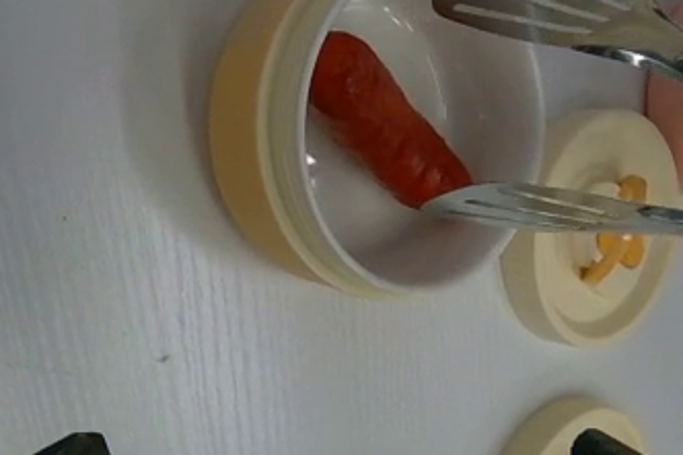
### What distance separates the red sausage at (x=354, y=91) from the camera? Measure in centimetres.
24.5

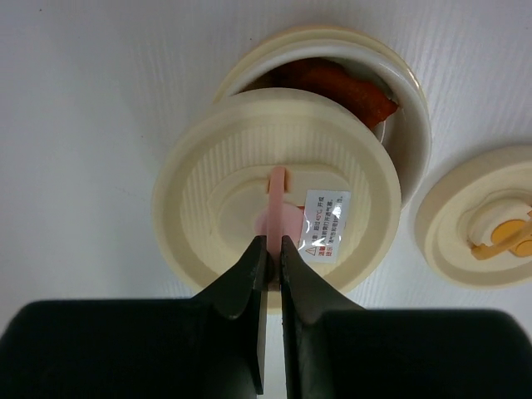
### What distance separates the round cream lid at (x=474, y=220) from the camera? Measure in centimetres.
22.3

